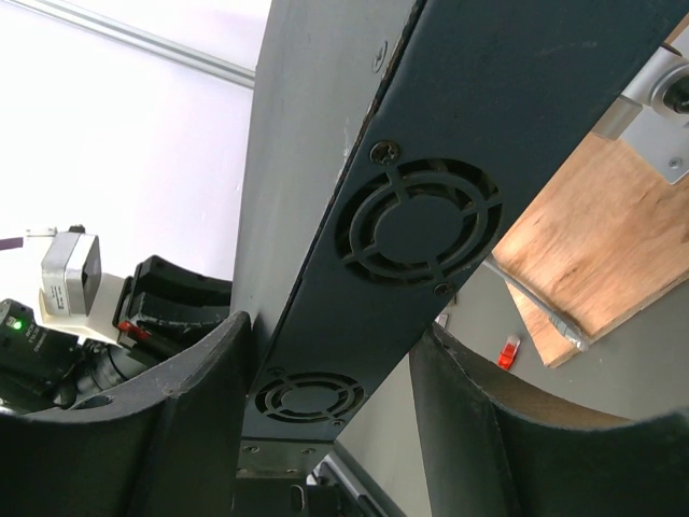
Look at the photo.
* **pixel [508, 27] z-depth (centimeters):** 6.3
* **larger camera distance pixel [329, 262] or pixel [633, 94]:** pixel [633, 94]
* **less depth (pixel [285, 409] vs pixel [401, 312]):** pixel [401, 312]
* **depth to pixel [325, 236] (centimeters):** 9.0
